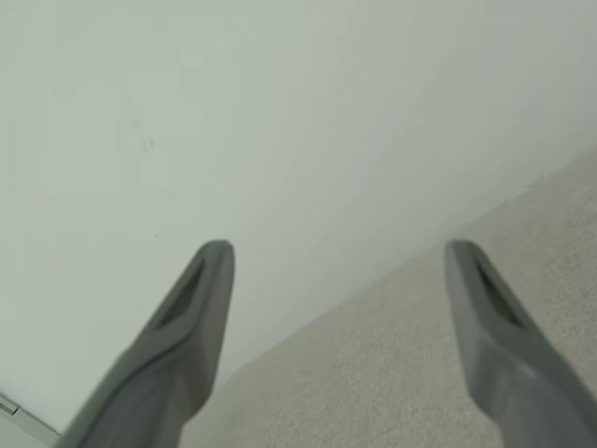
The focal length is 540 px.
**Work out how much farther the surface at x=26, y=202 lies from the camera than the surface at x=419, y=40 does. (Unit: m) Number only.**
0.219

**Work out how much farther the surface at x=247, y=418 lies from the camera than the surface at x=333, y=408 does. (Unit: m) Number only.**
0.093

**Work out how much farther the surface at x=245, y=401 lies from the camera than the surface at x=579, y=179 does. (Unit: m) Number only.**
0.125

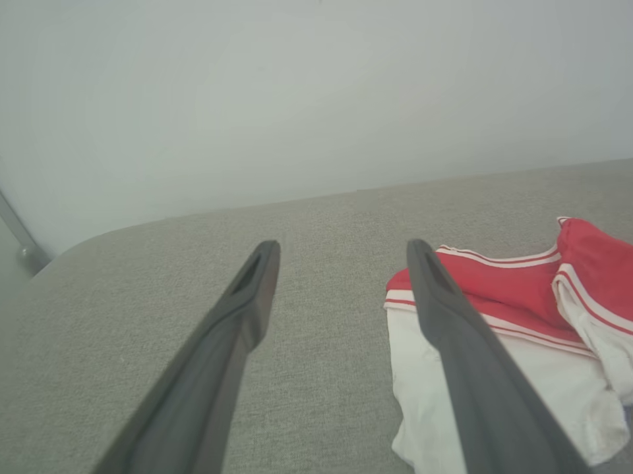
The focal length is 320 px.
**Work out how much farther the surface at x=57, y=156 lies from the camera than the surface at x=357, y=207 does. (Unit: m) Number only.**
0.206

**Work out how much farther the surface at x=28, y=62 lies from the camera than the surface at x=299, y=213 does. (Unit: m) Number only.**
0.108

**Work out how much farther the surface at x=568, y=136 lies from the camera than the surface at x=536, y=171 does. (Unit: m) Number only.**
0.159

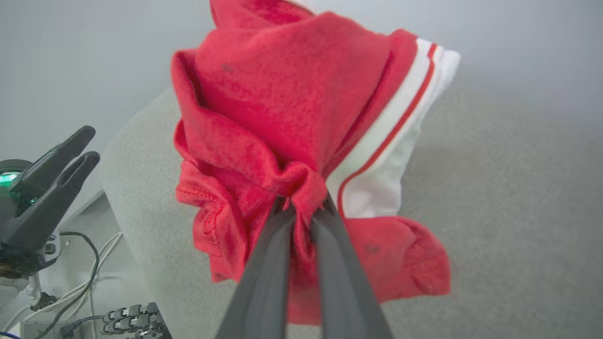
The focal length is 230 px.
**Work out how much farther the surface at x=128, y=18 lies from the camera than the surface at x=106, y=174 does. (Unit: m) Number only.**
0.205

**Work out how much farther the surface at x=513, y=131 lies from the camera than the surface at x=455, y=280 does. (Unit: m) Number only.**
0.075

